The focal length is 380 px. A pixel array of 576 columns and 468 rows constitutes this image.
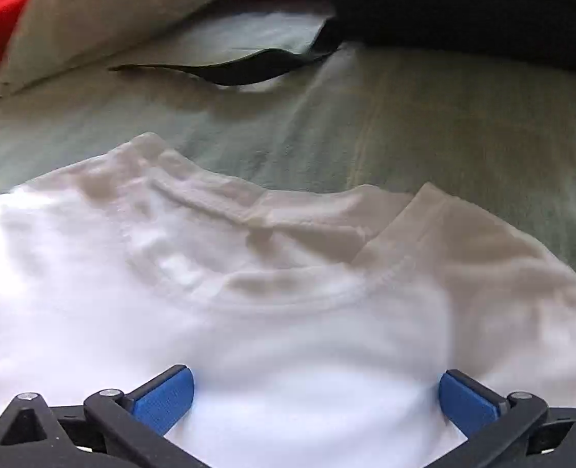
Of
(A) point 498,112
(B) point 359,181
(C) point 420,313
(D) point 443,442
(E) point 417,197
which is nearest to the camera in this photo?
(D) point 443,442

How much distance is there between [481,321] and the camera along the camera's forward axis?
13.9 cm

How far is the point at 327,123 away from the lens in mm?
237

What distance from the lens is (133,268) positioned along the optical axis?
0.601ft

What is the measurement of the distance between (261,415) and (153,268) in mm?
91

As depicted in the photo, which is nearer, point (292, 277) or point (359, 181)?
point (292, 277)

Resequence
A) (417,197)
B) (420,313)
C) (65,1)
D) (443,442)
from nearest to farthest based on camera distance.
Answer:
1. (443,442)
2. (420,313)
3. (417,197)
4. (65,1)

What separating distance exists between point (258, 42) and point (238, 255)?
0.805 feet

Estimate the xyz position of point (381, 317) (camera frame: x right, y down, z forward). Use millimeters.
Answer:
(37, 33, 147)

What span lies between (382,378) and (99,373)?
12.2cm

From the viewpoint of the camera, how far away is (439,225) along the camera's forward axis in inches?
6.51

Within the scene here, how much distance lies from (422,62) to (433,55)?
0.018 m

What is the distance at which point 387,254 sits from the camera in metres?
0.163

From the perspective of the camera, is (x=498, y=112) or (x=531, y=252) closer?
(x=531, y=252)

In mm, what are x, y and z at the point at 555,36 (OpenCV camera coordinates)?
(211, -173, 227)

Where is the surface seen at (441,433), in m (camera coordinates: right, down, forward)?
(0.055, 0.070, 0.115)

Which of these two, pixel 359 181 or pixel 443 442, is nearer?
pixel 443 442

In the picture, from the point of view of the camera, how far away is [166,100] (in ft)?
0.935

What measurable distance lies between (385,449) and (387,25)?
29.7cm

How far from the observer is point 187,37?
36.1cm

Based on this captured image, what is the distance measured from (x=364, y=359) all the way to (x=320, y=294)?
3.4cm

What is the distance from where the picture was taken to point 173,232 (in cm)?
19.4

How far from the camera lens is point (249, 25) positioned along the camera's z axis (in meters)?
0.364
